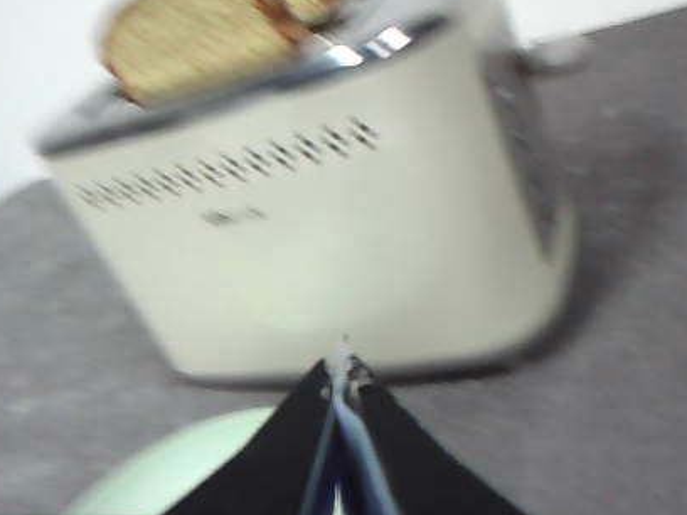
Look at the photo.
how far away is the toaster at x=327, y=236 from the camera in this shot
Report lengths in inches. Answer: About 13.8 in.
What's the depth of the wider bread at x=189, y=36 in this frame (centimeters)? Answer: It's 34.2 cm away.
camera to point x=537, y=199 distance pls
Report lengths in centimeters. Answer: Somewhere near 36.7 cm.
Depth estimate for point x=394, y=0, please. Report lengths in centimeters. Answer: 34.5 cm, roughly.
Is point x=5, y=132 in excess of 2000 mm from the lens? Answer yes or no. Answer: no
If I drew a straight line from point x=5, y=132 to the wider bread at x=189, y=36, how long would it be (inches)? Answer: Close to 30.1 in.
